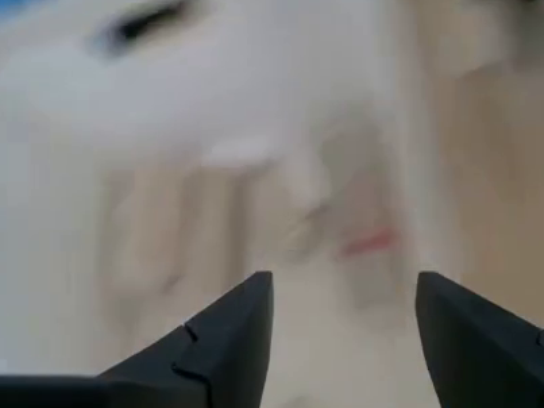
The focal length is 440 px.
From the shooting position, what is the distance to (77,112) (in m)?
0.365

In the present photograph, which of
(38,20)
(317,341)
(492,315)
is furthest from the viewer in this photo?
(317,341)

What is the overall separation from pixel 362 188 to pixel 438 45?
0.528 ft

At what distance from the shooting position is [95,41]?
305 mm

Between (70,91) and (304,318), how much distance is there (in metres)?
0.261

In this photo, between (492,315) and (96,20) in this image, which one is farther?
(96,20)

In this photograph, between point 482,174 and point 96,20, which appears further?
point 482,174

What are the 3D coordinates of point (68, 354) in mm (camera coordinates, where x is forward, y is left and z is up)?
(352, 163, -121)

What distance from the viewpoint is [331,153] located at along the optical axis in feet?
1.351

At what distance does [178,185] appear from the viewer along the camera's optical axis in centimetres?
38.4

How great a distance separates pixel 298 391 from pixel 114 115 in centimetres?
27.5

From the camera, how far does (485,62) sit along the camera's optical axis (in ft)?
1.296

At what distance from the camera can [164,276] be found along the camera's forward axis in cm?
37.3

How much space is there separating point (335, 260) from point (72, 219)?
8.80 inches

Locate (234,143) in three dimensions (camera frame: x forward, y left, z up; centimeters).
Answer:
(41.6, 3.5, 5.6)

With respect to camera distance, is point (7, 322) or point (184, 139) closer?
point (7, 322)

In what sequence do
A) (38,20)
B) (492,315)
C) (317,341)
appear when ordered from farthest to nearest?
(317,341)
(38,20)
(492,315)

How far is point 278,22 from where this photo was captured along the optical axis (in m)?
0.299

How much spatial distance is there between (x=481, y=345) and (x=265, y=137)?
1.175 ft

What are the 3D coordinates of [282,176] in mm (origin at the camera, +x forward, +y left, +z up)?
(419, -11, 26)

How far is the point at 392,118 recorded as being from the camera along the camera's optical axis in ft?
1.343

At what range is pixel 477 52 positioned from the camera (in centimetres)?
40.1

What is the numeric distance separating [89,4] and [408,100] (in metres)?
0.276
